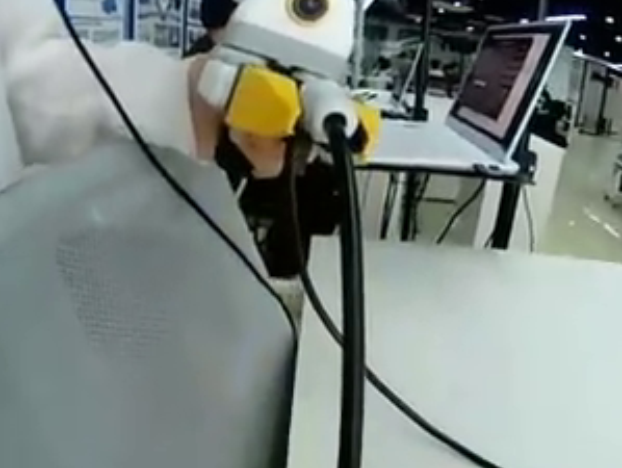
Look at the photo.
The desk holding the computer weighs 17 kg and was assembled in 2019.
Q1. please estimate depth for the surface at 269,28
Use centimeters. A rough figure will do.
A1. 24 centimeters

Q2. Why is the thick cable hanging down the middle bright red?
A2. It isn't red; it's black.

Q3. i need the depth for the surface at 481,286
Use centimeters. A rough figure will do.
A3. 56 centimeters

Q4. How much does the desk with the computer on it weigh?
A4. 17 kg.

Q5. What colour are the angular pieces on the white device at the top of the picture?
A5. Bright yellow.

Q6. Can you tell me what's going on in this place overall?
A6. This looks like a large indoor workspace or lab with pale surfaces in the foreground and dark cables running across the view. A white device with coloured parts is at the top, and a computer with its screen on sits on a desk behind it. More equipment and ceiling lights can be seen in the background.

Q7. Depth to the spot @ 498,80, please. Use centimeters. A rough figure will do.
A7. 68 centimeters

